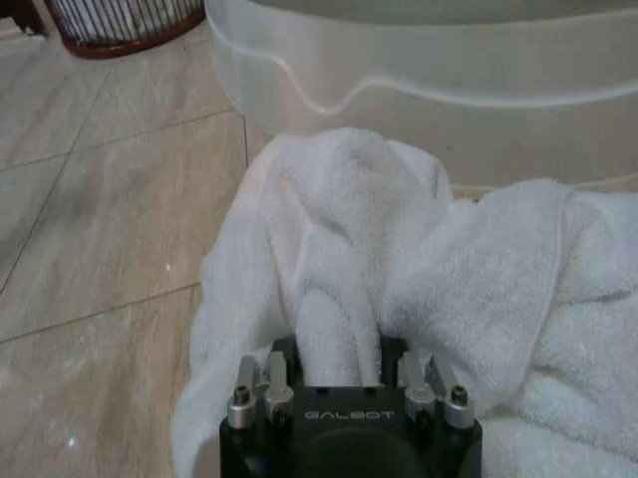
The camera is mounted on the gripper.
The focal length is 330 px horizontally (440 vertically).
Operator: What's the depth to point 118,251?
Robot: It's about 42.3 cm away.
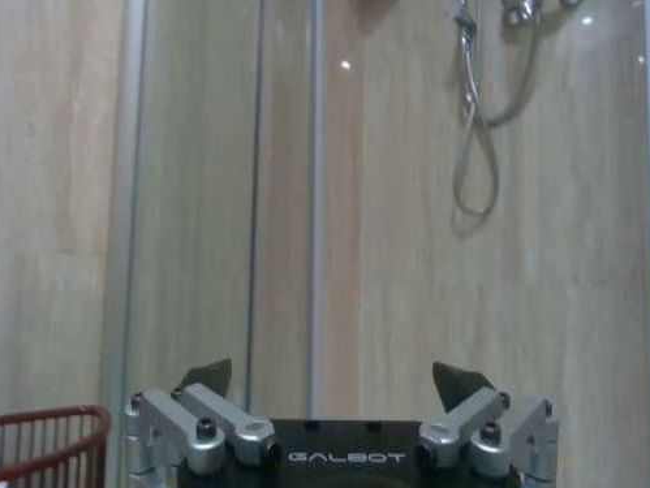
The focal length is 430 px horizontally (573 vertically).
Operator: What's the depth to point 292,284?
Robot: It's about 56.2 cm away.
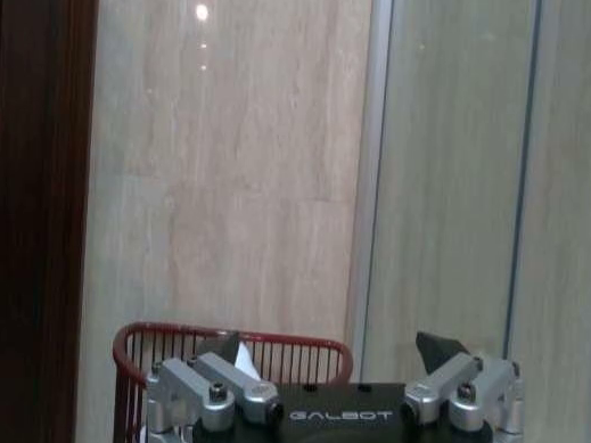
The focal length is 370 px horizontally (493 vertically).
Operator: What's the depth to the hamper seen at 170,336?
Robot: It's about 67.6 cm away.
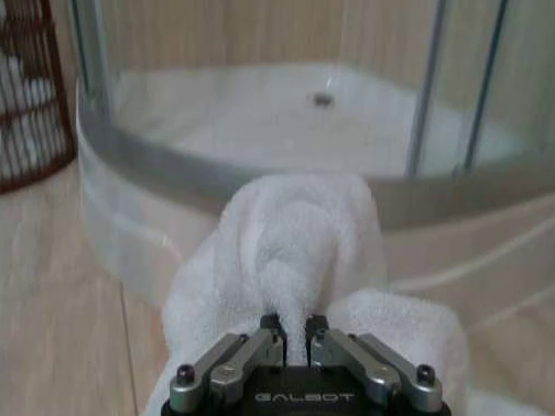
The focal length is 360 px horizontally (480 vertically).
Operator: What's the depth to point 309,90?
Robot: It's about 114.3 cm away.
